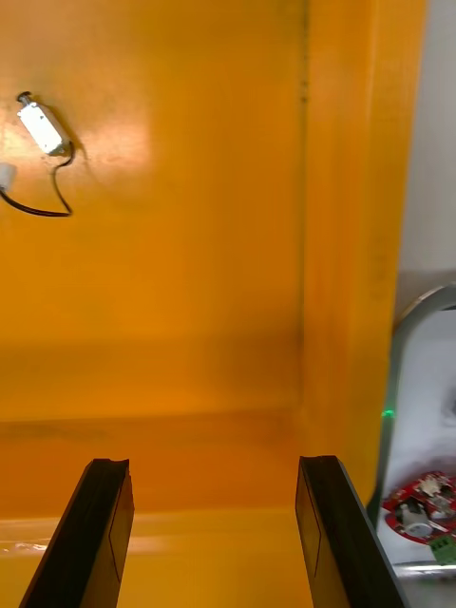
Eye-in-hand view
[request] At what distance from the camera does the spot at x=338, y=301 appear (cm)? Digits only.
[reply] 14.9
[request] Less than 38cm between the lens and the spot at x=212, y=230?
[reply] yes
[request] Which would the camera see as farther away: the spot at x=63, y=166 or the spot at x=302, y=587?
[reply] spot at x=302, y=587
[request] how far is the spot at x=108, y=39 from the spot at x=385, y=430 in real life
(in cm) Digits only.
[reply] 26.0
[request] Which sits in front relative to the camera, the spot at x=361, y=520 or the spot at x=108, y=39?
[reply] spot at x=361, y=520
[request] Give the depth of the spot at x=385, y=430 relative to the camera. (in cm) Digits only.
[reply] 23.4
